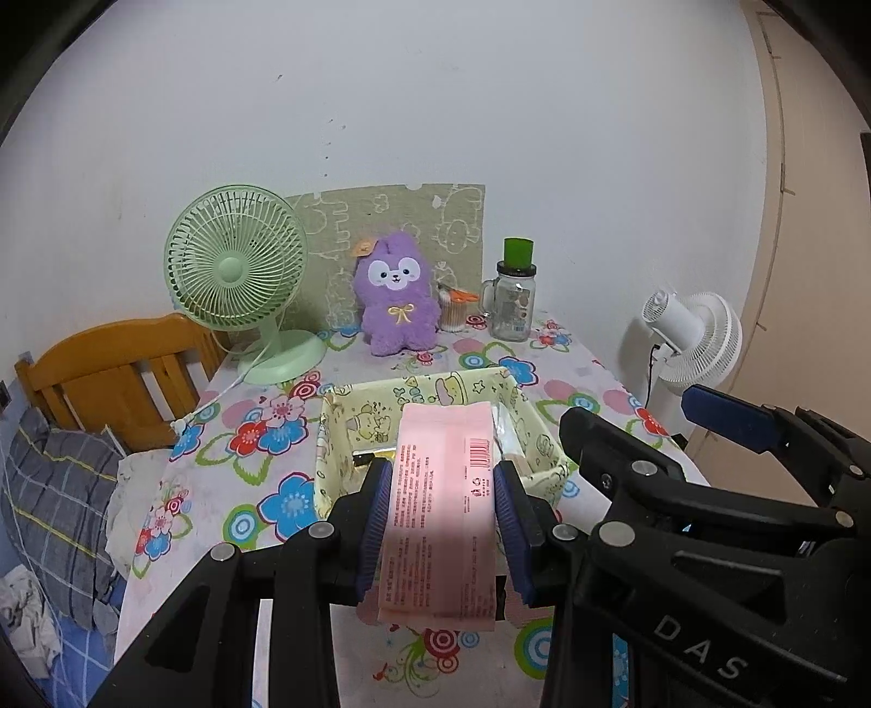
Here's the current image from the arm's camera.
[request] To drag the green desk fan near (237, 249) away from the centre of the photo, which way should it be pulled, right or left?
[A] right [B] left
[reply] B
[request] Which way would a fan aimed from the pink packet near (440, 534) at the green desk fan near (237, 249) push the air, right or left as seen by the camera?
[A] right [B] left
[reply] B
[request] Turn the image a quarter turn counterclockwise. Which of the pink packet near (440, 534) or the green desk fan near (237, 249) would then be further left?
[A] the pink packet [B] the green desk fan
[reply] B
